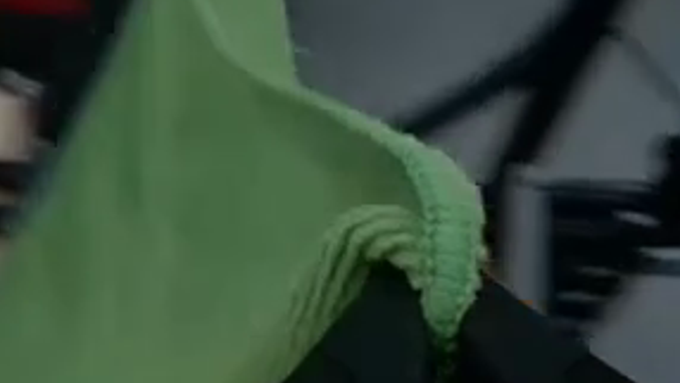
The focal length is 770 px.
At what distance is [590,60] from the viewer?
0.616 meters

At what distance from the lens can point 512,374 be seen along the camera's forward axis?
7.0 centimetres

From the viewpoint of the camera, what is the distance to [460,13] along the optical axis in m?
2.997

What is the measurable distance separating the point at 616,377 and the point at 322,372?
2.6cm

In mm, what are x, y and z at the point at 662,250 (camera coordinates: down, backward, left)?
(66, -847, -360)

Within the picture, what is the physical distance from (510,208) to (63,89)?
399 mm

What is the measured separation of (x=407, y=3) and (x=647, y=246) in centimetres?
225.5

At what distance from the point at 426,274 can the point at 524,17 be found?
321.2 centimetres

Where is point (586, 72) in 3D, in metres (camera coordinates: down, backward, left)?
(-0.098, -0.624, -0.203)

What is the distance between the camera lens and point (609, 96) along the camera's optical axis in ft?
9.764

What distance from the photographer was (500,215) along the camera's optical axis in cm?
72.2

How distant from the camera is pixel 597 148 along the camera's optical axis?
266.7 centimetres

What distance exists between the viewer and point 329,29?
262.7 cm

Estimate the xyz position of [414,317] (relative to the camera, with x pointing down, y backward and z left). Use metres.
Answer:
(0.013, -0.083, -0.008)

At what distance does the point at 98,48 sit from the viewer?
53.6 centimetres

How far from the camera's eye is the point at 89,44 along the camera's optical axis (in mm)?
535

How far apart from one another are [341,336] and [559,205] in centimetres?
77.9
